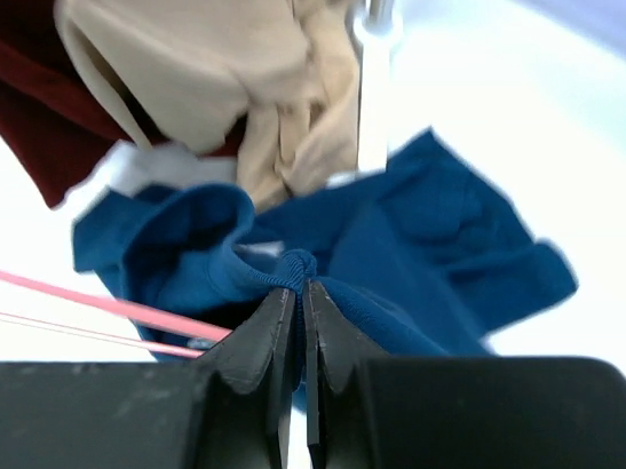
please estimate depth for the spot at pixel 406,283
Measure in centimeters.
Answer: The spot at pixel 406,283 sits about 43.3 cm away.
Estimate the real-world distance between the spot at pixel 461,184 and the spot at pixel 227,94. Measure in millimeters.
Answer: Somewhere around 253 mm.
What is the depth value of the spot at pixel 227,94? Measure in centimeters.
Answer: Approximately 37.1 cm.
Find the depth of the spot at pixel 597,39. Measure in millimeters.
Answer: 539 mm from the camera.
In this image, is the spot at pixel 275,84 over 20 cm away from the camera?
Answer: Yes
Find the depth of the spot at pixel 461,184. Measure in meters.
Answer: Approximately 0.468 m.
